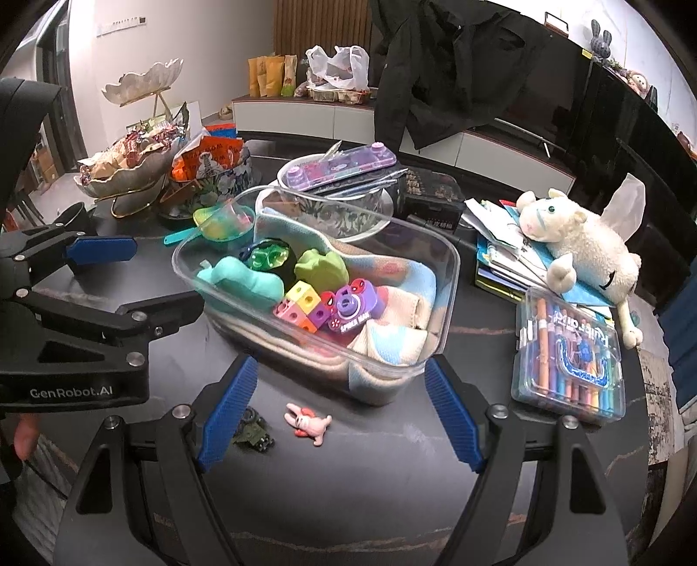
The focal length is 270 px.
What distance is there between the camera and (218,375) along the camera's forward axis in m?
0.230

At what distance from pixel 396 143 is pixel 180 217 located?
110.4 centimetres

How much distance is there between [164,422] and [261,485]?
163mm

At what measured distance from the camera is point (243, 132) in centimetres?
137.5

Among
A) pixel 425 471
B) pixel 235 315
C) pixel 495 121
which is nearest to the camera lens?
pixel 425 471

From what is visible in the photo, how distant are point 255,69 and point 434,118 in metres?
1.030

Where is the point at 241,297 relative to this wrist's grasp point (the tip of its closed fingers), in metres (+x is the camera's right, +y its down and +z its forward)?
(-0.082, -0.025, 0.076)

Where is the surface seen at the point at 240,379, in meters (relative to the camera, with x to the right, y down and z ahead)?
(-0.040, 0.038, 0.096)

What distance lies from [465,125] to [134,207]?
4.286ft

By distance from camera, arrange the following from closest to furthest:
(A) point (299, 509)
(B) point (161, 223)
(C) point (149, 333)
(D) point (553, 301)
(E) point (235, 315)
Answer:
(C) point (149, 333), (A) point (299, 509), (E) point (235, 315), (D) point (553, 301), (B) point (161, 223)

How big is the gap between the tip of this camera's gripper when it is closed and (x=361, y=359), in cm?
2.8

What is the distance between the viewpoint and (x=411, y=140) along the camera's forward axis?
1134mm

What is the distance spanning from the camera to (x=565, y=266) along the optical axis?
0.799 feet

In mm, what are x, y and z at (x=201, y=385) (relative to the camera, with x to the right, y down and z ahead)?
(-136, 100, 221)

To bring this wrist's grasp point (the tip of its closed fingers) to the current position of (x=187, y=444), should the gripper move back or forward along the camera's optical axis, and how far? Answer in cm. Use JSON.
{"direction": "back", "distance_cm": 7.1}

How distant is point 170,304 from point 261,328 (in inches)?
4.93

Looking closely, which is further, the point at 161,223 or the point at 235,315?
the point at 161,223

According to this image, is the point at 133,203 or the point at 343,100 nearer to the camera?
the point at 133,203

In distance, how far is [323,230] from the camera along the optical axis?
1.072 ft

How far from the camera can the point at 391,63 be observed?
0.902 m

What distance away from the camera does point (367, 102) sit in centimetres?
115.1

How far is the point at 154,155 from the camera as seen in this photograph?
1.097ft

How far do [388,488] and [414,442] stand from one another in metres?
0.048

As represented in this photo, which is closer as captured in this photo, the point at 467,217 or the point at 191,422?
the point at 191,422

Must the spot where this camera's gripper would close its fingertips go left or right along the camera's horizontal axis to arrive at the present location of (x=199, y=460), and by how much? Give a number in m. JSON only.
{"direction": "left", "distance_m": 0.042}

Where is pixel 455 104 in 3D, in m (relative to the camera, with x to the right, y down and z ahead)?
(0.567, -0.887, 1.021)

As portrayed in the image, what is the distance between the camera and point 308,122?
1.232 m
